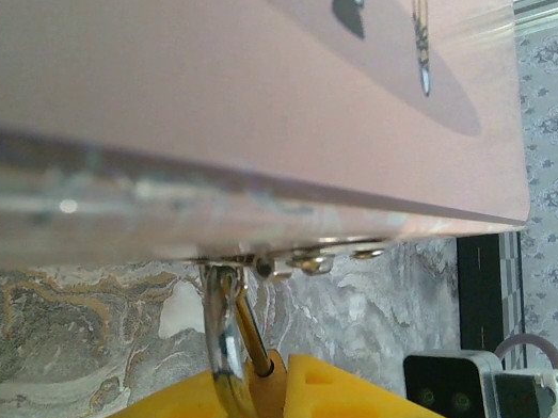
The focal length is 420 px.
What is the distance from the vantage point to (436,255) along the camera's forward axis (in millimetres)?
385

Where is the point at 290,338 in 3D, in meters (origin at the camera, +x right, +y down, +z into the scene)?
(0.005, 0.057, 0.182)

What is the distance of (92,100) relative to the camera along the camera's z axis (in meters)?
0.03

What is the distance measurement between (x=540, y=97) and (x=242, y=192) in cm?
77.7

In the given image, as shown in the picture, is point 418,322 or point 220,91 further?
point 418,322

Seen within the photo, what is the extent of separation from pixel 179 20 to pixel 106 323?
0.09m

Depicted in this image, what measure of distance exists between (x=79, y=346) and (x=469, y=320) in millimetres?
423

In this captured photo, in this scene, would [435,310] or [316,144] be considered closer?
[316,144]

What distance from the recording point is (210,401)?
6.8cm

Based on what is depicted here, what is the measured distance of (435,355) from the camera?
20.8cm

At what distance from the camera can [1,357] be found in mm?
88

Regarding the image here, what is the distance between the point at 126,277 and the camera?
117 mm

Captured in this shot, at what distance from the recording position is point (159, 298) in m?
0.12

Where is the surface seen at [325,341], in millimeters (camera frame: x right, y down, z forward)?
(23, 66, 207)

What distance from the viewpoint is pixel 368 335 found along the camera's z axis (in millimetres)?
251

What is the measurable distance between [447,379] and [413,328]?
0.399 ft

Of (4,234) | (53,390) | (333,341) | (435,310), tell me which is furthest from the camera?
(435,310)

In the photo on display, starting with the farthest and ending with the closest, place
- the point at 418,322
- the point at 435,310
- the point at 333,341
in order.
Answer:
the point at 435,310, the point at 418,322, the point at 333,341

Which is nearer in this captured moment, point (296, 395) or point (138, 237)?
point (138, 237)

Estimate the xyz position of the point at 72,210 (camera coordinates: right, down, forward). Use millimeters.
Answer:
(-16, 0, 33)

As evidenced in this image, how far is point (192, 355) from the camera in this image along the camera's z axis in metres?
0.14

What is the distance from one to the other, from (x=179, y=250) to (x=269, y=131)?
0.64 inches

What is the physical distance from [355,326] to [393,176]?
0.610ft
